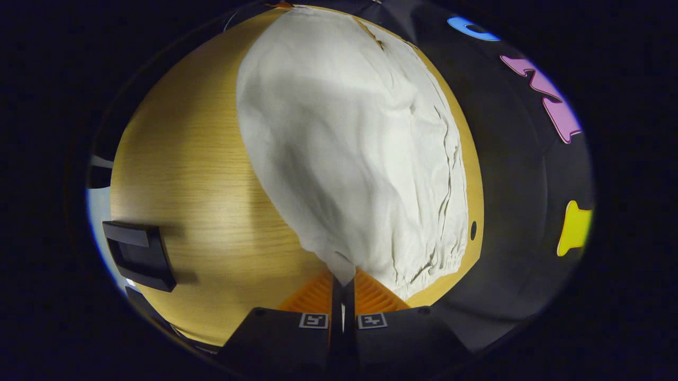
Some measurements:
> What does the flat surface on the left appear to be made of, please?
Wood or wood-effect laminate
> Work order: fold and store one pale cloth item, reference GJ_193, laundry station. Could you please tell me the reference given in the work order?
The reference given in the work order is GJ_193.
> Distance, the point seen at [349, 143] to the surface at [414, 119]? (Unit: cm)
Approximately 14.7 cm
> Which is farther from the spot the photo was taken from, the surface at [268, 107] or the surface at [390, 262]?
The surface at [390, 262]
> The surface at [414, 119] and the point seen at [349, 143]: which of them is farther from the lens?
The surface at [414, 119]
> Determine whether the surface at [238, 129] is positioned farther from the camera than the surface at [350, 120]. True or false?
False
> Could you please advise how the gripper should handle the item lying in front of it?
Pinch a fold of the fabric firmly and lift it slowly so that it doesn't slip or snag.
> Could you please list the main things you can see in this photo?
I can see a piece of pale fabric, a wood-grain surface, a black object on the left, colourful flat shapes on the right, and an orange and black gripper.
